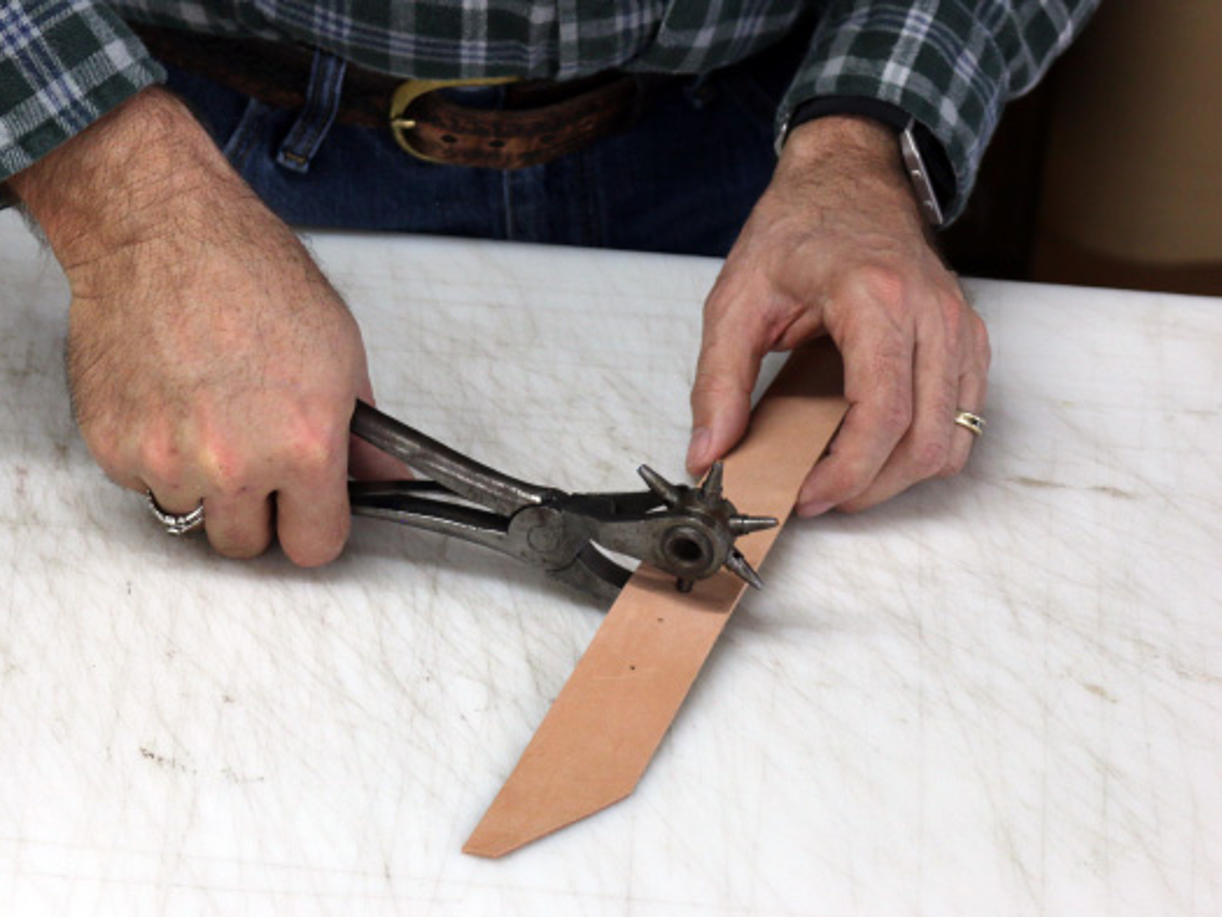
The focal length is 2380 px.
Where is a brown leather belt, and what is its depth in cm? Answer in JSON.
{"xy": [418, 101], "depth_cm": 102.8}
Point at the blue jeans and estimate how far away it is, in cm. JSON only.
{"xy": [532, 204], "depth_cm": 106.8}
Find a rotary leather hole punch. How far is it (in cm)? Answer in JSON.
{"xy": [556, 514], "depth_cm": 83.5}
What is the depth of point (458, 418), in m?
0.924
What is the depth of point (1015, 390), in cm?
95.0
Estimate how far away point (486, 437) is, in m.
0.917
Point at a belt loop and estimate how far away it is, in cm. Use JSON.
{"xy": [313, 113], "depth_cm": 102.8}
